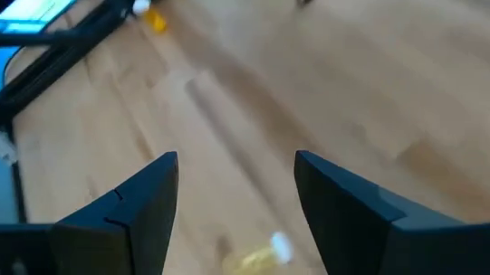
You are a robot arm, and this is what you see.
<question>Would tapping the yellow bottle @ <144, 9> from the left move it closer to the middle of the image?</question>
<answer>yes</answer>
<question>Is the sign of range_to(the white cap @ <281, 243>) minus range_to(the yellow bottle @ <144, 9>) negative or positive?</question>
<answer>negative</answer>
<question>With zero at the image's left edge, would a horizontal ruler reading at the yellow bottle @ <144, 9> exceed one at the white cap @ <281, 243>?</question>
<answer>no</answer>
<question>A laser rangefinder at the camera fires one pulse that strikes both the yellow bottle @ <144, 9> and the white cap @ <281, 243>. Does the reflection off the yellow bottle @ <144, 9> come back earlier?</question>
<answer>no</answer>
